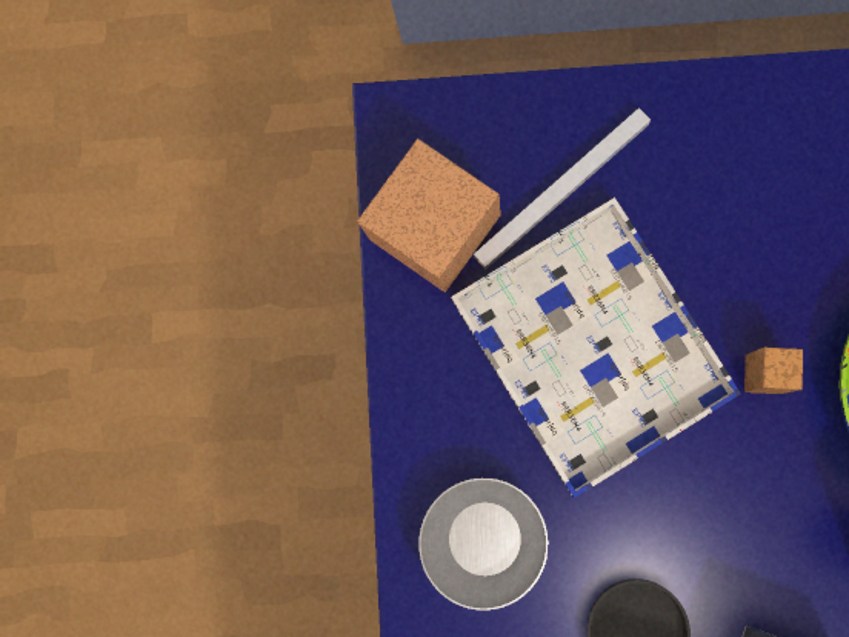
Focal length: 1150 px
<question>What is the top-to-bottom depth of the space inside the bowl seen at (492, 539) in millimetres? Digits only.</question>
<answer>42</answer>
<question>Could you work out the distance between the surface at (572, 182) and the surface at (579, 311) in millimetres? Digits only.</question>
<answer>99</answer>
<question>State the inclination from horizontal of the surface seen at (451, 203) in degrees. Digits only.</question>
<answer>0</answer>
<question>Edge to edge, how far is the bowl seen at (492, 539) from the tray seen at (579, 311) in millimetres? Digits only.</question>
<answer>29</answer>
